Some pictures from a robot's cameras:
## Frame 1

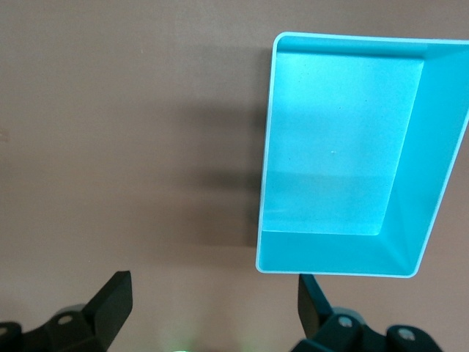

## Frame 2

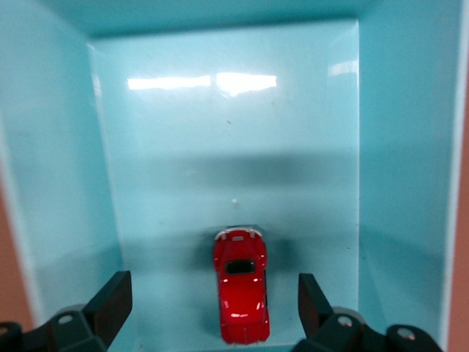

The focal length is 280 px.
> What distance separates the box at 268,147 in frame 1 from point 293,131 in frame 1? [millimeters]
112
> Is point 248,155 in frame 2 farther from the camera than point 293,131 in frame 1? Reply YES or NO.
NO
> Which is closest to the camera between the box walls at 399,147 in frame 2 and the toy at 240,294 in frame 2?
box walls
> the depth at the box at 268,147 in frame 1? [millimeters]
355
